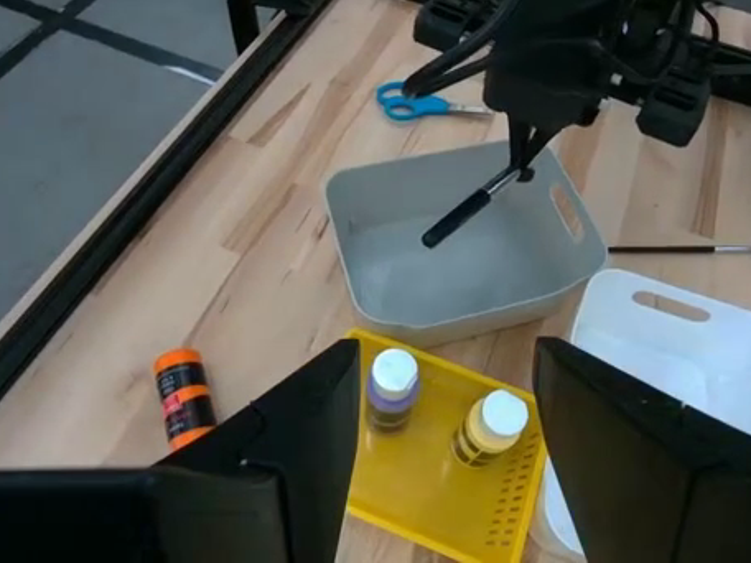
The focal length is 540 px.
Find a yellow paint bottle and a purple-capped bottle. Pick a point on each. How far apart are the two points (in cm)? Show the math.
Yellow paint bottle: pixel (496, 420), depth ≈ 30.7 cm
Purple-capped bottle: pixel (394, 371), depth ≈ 31.7 cm
Difference across the image ≈ 6.5 cm
Depth difference = 31.7 - 30.7 = 1.0 cm
Distance = sqrt(difference across the image^2 + depth difference^2) = sqrt(6.5^2 + 1.0^2) = 6.6 cm
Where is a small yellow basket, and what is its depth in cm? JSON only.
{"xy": [453, 506], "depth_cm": 37.4}
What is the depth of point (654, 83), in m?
0.300
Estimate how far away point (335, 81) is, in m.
0.592
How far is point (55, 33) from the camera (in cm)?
193.5
